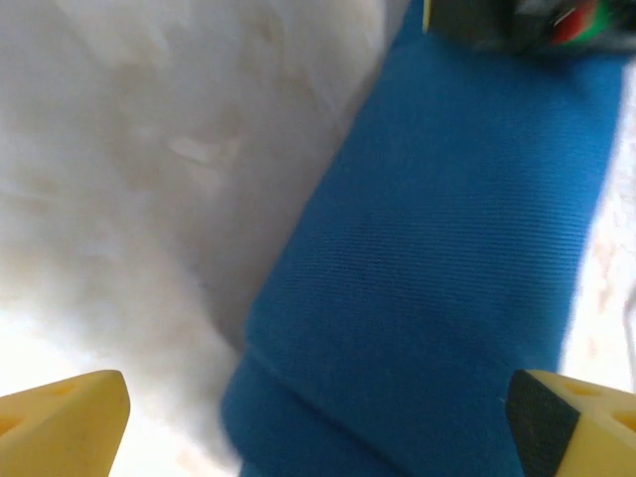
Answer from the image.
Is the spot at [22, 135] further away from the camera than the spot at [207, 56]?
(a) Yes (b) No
(b) No
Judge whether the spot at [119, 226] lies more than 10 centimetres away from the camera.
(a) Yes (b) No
(a) Yes
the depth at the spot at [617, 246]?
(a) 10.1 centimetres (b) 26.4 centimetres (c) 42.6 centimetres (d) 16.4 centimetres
(c) 42.6 centimetres
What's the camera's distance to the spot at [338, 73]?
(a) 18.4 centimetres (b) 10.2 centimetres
(a) 18.4 centimetres
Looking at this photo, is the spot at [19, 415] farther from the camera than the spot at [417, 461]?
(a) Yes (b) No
(b) No
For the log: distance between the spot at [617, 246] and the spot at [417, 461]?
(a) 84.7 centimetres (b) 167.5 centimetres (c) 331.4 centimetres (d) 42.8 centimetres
(d) 42.8 centimetres
